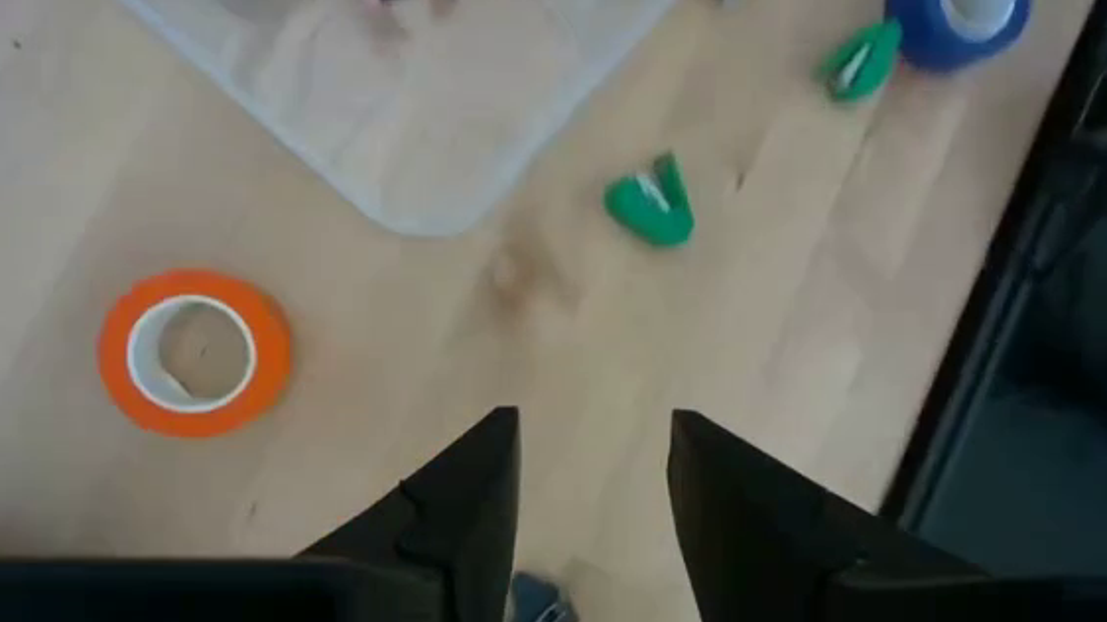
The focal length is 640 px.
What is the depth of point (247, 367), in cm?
23.4
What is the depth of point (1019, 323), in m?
0.340
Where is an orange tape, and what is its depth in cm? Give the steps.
Pixel: (182, 286)
Opposite edges: (195, 270), (195, 435)
Apparent size = 435 - 270 = 165 px
Actual size ≈ 6.0 cm
Distance from the camera = focal length * actual size / apparent size = 640 * 6.0 / 165 = 23.3 cm
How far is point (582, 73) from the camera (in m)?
0.285
